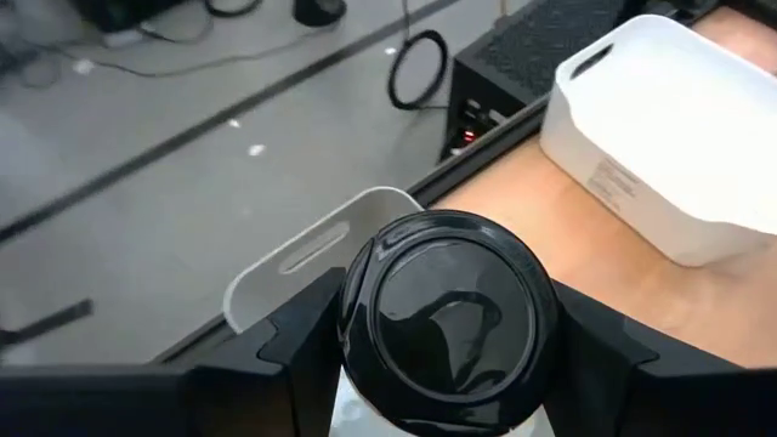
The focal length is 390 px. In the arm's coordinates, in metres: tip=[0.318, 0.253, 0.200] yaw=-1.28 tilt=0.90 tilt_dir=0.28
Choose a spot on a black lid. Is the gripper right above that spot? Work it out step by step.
Black lid: pixel (449, 316)
Where the gripper would land: (427, 290)
Offset right in the picture ≈ 0.001 m
Offset up in the picture ≈ -0.016 m
Picture right, in the arm's axes = (cos(yaw), sin(yaw)) = (cos(-1.28), sin(-1.28)) = (0.287, -0.958)
Picture up, in the arm's axes = (-sin(yaw), cos(yaw)) = (0.958, 0.287)
Move = offset right × picture right + offset up × picture up = 0.001 × (0.287, -0.958) + (-0.016) × (0.958, 0.287) = (-0.015, -0.006) m
Goal = tip + move = (0.318, 0.253) + (-0.015, -0.006) = (0.303, 0.247) m
Distance to move = √((-0.015)² + (-0.006)²) = 0.016 m
Lined up (within 0.02 m)? 0.016 < 0.02, so yes
